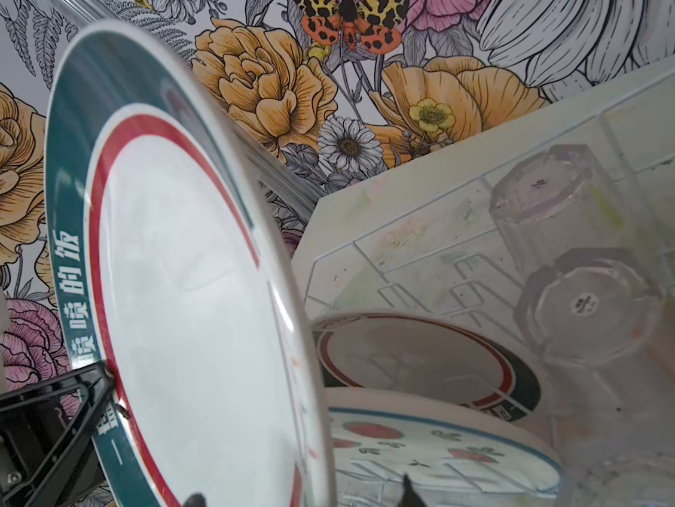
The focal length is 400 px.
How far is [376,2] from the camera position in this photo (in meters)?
0.502

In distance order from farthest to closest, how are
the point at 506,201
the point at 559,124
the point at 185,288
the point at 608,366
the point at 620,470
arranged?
1. the point at 559,124
2. the point at 506,201
3. the point at 608,366
4. the point at 620,470
5. the point at 185,288

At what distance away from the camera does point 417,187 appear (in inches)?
23.80

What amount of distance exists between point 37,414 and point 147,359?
0.093 metres

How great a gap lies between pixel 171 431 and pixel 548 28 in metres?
0.502

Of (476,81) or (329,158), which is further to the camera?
(329,158)

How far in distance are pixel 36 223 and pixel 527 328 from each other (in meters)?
0.687

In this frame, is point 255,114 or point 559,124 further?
point 255,114

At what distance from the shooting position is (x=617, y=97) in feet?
1.422

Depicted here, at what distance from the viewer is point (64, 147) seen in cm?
16.0

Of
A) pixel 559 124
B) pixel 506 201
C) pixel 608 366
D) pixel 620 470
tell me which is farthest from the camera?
pixel 559 124

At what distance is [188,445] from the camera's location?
157 millimetres

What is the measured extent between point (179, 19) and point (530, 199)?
598 mm

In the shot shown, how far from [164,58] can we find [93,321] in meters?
0.159

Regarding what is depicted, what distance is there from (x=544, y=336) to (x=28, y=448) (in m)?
0.281

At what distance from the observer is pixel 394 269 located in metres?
0.543

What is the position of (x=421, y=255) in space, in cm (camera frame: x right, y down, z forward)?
(10.1, 0.6, 51.6)

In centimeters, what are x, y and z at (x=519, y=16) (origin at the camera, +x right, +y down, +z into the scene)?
(18.6, -22.9, 46.0)

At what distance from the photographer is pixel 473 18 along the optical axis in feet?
1.566

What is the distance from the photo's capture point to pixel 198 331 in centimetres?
14.1

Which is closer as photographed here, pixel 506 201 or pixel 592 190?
pixel 592 190

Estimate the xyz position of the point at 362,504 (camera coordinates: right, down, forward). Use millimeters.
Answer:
(23, 227, 376)

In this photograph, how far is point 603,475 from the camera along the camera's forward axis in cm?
17.1
